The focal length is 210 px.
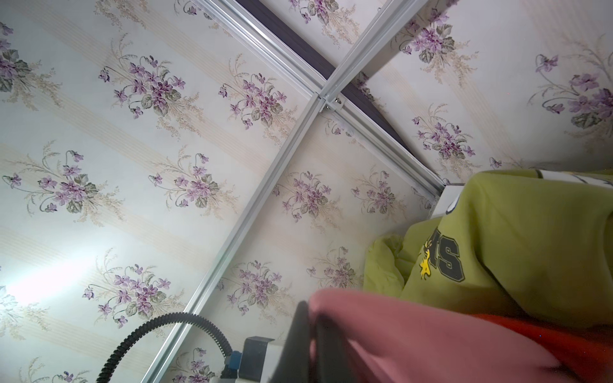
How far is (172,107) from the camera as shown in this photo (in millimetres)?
440

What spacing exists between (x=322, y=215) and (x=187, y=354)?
0.41 meters

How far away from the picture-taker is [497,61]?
304mm

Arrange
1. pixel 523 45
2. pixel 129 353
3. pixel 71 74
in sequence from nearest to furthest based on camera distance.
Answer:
pixel 523 45 < pixel 71 74 < pixel 129 353

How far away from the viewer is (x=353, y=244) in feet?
1.84

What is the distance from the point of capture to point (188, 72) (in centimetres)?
44.5

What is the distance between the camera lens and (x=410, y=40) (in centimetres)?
36.1

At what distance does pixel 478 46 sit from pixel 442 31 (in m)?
0.05

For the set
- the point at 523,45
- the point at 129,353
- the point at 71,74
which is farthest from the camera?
the point at 129,353

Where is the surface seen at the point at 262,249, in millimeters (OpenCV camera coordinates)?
(-110, 130, 500)

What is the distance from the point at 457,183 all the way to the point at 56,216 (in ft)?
2.82

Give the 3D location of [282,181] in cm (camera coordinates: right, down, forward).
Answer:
(-6.5, -1.7, 50.6)

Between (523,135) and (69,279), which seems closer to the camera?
(523,135)

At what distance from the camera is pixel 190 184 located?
17.92 inches

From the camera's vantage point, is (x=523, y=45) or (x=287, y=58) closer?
(x=523, y=45)

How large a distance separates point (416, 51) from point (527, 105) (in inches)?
7.18

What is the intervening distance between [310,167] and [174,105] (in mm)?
312

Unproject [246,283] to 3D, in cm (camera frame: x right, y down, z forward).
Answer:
(-14.5, 20.2, 49.3)

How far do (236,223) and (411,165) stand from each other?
1.477 ft

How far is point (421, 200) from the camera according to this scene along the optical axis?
0.61 m

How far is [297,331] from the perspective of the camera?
0.07m

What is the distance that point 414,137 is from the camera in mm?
539
